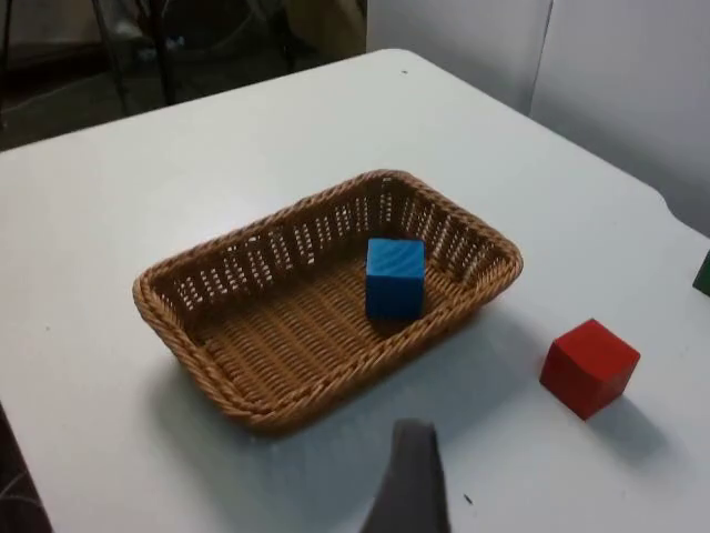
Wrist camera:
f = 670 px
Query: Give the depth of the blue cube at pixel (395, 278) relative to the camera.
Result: around 57.1 centimetres
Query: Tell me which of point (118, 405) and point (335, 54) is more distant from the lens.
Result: point (335, 54)
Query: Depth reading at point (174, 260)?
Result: around 57.6 centimetres
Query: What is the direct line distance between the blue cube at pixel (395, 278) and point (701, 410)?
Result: around 27.2 centimetres
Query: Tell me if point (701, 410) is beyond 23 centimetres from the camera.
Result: yes
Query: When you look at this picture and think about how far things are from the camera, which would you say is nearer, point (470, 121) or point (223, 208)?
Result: point (223, 208)
